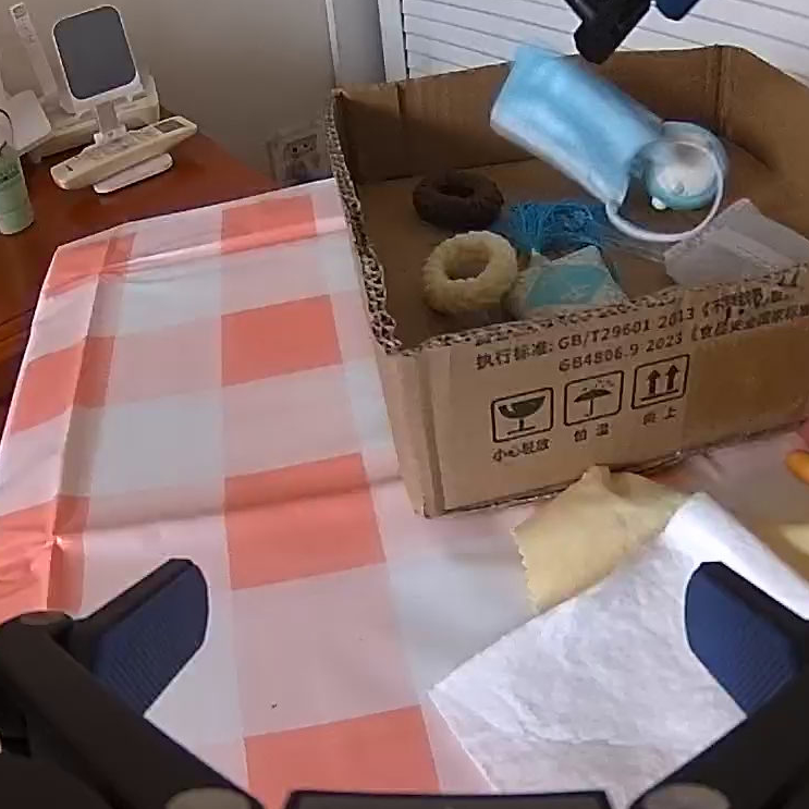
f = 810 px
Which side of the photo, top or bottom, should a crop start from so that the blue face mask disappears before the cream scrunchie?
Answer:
Top.
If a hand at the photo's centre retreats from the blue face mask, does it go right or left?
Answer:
Left.
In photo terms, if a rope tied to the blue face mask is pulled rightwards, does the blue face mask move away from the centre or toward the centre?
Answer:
Away from the centre.
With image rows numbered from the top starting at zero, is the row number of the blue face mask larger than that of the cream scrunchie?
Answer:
No.
